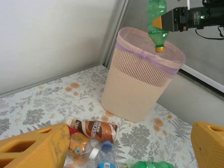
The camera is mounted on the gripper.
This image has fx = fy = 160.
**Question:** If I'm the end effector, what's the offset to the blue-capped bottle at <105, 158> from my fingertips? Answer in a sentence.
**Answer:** It needs 7 centimeters to the left, 34 centimeters down and 23 centimeters forward.

